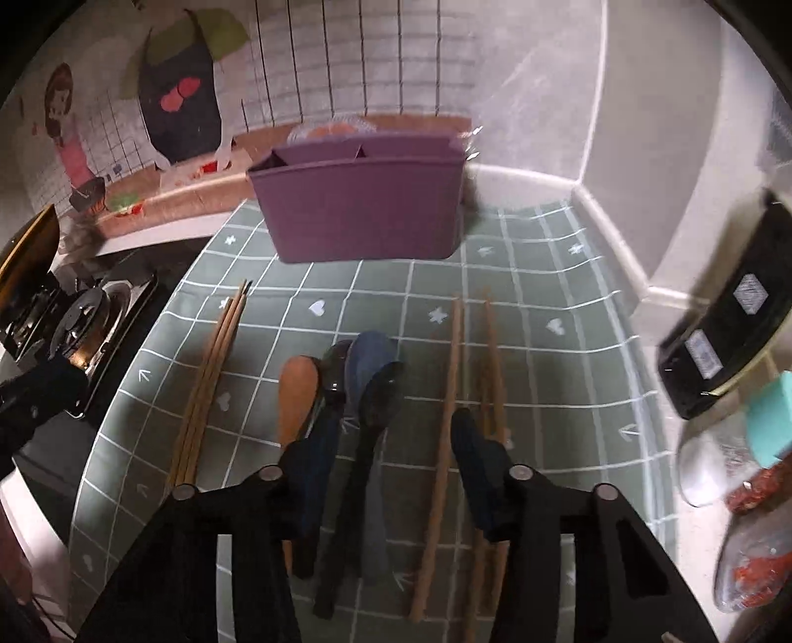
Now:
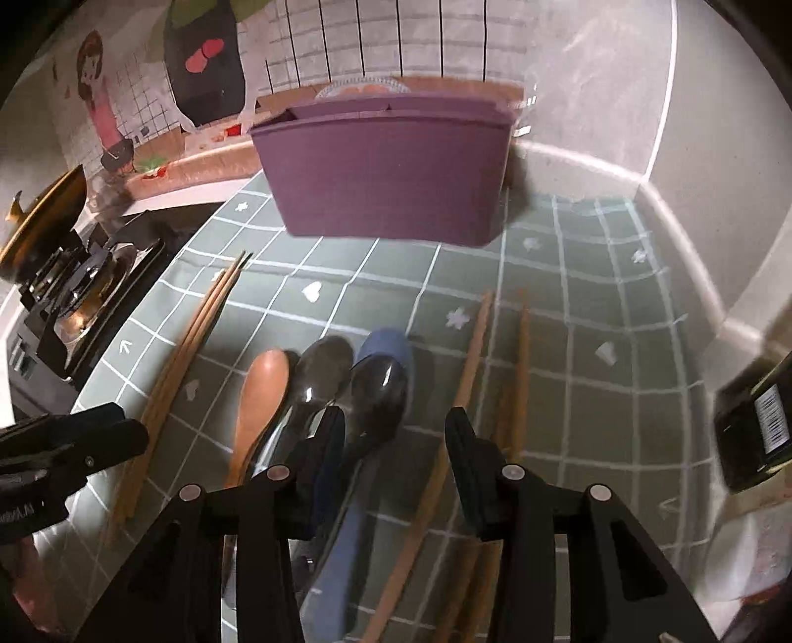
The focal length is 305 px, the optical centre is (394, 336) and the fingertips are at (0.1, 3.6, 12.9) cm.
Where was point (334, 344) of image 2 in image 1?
[346, 347]
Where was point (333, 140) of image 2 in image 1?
[318, 183]
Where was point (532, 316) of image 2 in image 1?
[494, 307]
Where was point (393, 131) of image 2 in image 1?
[368, 173]
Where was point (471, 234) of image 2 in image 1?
[437, 249]
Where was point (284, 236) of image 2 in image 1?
[278, 264]
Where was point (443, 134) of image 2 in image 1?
[409, 173]
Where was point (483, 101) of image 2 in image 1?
[439, 137]
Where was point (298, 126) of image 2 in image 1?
[288, 172]
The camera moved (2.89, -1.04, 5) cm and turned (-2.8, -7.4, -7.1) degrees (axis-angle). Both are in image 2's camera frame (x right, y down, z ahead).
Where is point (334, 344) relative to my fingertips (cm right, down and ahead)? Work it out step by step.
Same point in image 1: (346, 347)
Lens distortion: small
Without the rotation = (346, 347) rotated by (2.8, 7.4, 7.1) degrees = (386, 329)
Parallax in x = 386 - 334 = 52 px
Pixels from centre = 386 - 394 = -8 px
Depth = (focal length * move right - pixels from centre * move ahead) / parallax = (305 * 2.89 - (-8) * 5) / 52 = (881.45 - (-40)) / 52 = 921.45 / 52 = 17.7 cm
Right of the camera = (x - centre x) * depth / focal length = (334 - 394) * 17.7 / 305 = -3.5 cm
Down from the camera = (y - centre y) * depth / focal length = (344 - 336) * 17.7 / 305 = 0.5 cm
Offset = (right, down, depth) - fingertips = (-3.5, 0.5, 17.7) - (0.1, 3.6, 12.9) = (-3.6, -3.1, 4.8) cm
If I closed now, would that point be between the fingertips? no
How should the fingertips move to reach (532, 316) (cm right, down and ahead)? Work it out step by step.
Same point in image 1: (494, 307)
Lens distortion: too large to triangulate
Depth: about 18.1 cm
Right of the camera: about 8.8 cm
Down from the camera: about -1.3 cm
Offset = (right, down, depth) - fingertips = (8.8, -1.3, 18.1) - (0.1, 3.6, 12.9) = (8.7, -4.9, 5.2) cm
If I closed now, would that point be between the fingertips? no
